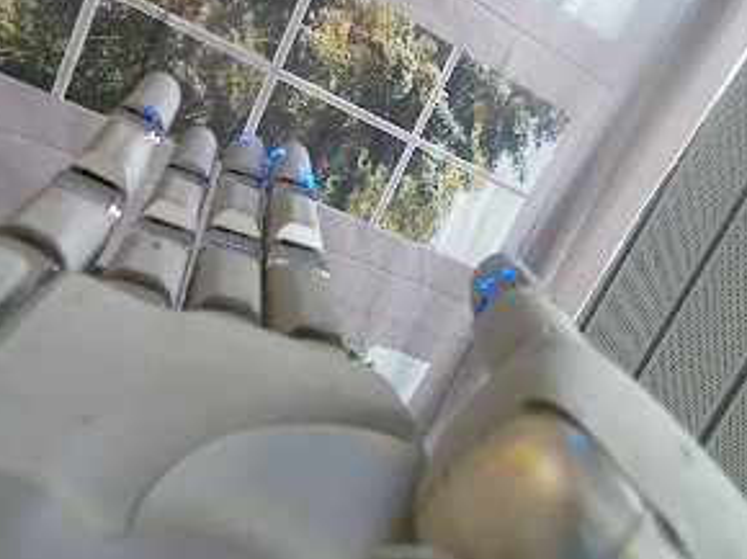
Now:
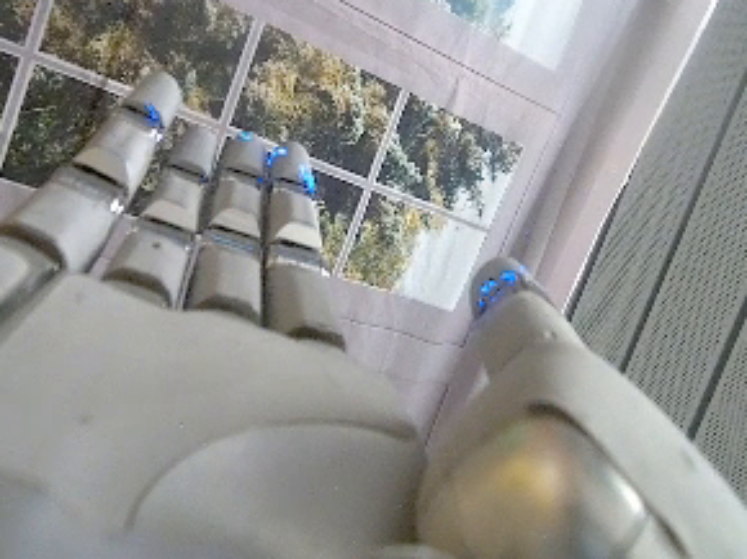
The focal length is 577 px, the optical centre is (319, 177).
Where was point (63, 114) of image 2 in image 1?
[125, 44]
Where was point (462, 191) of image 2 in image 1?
[505, 156]
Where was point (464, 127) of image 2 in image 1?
[514, 91]
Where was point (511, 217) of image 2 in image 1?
[552, 187]
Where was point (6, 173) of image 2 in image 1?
[70, 96]
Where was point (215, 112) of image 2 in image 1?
[269, 54]
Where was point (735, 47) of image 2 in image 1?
out of view
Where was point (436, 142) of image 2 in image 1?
[484, 104]
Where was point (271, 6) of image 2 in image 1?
out of view
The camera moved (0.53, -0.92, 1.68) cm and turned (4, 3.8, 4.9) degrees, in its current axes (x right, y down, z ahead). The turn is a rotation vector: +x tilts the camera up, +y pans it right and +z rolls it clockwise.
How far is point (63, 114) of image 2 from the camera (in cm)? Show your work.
In image 1: (125, 44)
Lens distortion: small, but non-square pixels can throw off triangulation
Depth ~ 56.8 cm
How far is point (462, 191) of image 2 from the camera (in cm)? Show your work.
In image 1: (505, 156)
Lens distortion: small
With the camera's turn undone = (505, 156) rotated by (-4, -3.8, -4.9) degrees = (463, 182)
Shift in y = 182 - 191 = -9 px, too small to triangulate
Depth ~ 76.3 cm
